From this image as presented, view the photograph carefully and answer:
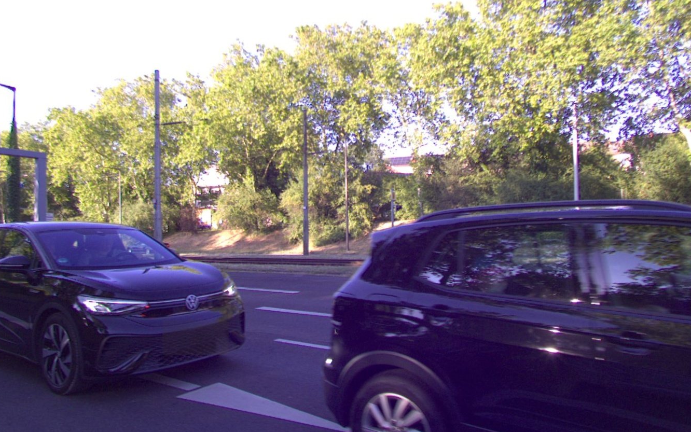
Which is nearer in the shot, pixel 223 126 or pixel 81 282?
pixel 81 282

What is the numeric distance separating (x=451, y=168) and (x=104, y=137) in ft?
142

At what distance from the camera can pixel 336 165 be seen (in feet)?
172

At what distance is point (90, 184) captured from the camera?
2836 inches

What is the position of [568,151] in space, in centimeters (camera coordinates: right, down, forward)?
(1847, -517, 4294)

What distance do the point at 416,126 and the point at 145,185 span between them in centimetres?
3991

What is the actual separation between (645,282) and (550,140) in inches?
1515

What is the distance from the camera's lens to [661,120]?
128ft

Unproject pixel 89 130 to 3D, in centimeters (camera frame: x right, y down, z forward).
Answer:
(-3110, -1001, 6290)

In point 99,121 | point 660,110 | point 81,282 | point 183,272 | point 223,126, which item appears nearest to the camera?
point 81,282

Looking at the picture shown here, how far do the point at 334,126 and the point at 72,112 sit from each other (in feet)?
115

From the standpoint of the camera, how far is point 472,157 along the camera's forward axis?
45578 mm

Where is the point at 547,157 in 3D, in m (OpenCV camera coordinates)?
(15.13, -4.24, 38.84)

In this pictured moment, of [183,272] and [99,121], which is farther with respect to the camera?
[99,121]

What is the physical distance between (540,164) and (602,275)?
38875 millimetres

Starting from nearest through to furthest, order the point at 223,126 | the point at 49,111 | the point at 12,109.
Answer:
the point at 12,109 < the point at 223,126 < the point at 49,111

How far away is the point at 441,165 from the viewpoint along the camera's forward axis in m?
43.5

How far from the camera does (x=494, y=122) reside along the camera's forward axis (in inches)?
1567

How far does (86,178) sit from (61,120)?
463 inches

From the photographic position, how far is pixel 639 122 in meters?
39.8

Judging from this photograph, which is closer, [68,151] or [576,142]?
[576,142]

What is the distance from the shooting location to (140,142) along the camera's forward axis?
5828 cm

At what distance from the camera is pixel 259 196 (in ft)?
210
